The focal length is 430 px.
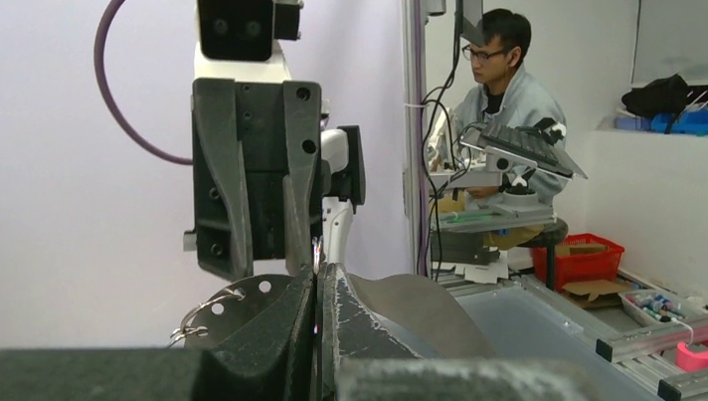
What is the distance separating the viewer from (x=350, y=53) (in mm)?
766

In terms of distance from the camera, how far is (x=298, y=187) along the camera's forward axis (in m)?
0.196

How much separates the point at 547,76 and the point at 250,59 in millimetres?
2828

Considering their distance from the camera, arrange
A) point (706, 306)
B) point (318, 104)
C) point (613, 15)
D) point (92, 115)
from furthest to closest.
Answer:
point (613, 15), point (706, 306), point (92, 115), point (318, 104)

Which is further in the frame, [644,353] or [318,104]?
[644,353]

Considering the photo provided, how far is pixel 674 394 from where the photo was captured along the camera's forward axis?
58.9 cm

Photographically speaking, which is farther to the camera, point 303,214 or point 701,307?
point 701,307

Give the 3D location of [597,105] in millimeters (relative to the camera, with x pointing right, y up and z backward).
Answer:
(1591, 618, -2804)

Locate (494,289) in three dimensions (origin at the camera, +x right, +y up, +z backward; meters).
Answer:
(0.320, -0.202, -0.977)

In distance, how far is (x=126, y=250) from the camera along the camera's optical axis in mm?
744

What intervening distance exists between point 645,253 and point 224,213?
3.037 m

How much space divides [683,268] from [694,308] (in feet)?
0.768

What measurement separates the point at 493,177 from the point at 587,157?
2.360 metres

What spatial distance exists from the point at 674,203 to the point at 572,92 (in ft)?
2.902

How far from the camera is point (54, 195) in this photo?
0.698m

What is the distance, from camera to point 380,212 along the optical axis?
33.31 inches

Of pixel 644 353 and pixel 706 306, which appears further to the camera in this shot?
pixel 706 306

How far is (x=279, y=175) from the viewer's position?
23.4 cm

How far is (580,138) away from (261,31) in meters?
3.036

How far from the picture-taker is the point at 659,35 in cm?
254.9

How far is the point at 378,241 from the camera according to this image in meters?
0.858

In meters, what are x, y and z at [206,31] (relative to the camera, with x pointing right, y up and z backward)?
(-0.083, 0.095, -0.238)

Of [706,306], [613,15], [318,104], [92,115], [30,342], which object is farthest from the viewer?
[613,15]
